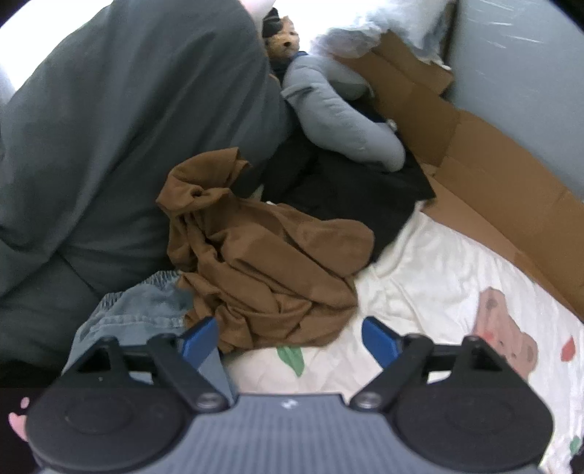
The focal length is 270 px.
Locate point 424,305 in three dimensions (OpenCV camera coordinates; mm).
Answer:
(220, 85, 416)

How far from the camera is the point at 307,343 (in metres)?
0.370

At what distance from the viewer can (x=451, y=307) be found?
0.414m

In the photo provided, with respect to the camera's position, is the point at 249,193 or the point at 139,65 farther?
the point at 249,193

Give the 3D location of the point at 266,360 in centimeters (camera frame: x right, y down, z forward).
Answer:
(-3.7, 14.8, 36.5)

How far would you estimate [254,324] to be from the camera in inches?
13.96

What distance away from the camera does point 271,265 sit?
36.0cm

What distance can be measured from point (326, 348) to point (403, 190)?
274mm

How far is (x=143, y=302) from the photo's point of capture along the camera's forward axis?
0.312m

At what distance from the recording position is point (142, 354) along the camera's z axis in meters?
0.085

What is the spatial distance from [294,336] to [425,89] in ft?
1.805

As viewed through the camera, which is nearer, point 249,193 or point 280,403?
point 280,403

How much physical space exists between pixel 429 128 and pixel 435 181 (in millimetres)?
136

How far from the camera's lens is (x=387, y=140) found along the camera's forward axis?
1.328 ft

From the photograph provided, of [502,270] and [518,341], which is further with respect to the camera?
[502,270]

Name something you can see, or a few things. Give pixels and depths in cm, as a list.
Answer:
- grey neck pillow [339, 113]: 37.3 cm
- crumpled brown garment [263, 266]: 35.3 cm
- small plush toy [285, 37]: 34.7 cm
- white bear-print sheet [438, 292]: 42.8 cm
- dark grey cushion [120, 120]: 26.3 cm

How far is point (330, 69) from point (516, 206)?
1.585 ft

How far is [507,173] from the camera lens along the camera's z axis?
43.3cm
